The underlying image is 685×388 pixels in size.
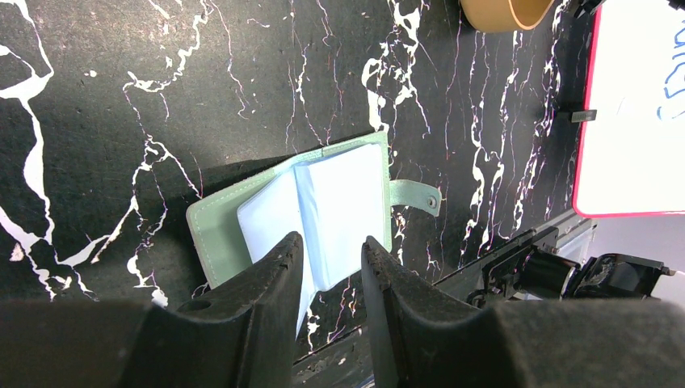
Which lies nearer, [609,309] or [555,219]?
[609,309]

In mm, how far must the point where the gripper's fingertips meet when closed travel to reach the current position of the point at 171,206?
90

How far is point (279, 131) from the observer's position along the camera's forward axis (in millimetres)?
209

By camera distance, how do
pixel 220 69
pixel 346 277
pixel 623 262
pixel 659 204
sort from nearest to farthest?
1. pixel 220 69
2. pixel 346 277
3. pixel 623 262
4. pixel 659 204

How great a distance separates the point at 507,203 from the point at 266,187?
0.33 m

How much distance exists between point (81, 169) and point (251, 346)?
141 millimetres

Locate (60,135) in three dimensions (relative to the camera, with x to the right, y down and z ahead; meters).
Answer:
(-0.117, -0.026, 0.146)

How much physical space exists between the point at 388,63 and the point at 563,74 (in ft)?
1.02

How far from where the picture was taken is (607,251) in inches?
25.78

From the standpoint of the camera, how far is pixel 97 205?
0.527 feet

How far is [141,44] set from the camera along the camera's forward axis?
0.512ft

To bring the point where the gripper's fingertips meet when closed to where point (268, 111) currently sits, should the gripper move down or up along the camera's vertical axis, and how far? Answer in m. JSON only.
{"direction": "up", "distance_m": 0.067}

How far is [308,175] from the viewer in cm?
21.4

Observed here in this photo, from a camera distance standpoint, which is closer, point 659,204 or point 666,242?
point 659,204

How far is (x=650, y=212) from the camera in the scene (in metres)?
0.46

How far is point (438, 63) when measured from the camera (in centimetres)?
28.2

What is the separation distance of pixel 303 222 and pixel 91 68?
0.446 feet

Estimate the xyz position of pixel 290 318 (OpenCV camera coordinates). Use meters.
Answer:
(-0.014, 0.038, 0.109)

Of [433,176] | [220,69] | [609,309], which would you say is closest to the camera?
[609,309]

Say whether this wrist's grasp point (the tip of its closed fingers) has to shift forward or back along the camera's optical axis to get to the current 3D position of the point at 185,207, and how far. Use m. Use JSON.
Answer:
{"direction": "forward", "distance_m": 0.036}

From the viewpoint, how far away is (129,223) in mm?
171

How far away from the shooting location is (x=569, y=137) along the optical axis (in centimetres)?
49.1

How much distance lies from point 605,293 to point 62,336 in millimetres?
488

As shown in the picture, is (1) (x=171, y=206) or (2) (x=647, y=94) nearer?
(1) (x=171, y=206)

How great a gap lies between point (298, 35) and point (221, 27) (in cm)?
4.5

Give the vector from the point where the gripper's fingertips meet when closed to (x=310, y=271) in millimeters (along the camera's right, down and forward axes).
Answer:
(-15, 33, 90)

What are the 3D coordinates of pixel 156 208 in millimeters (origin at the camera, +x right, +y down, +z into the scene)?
(-92, 6, 177)
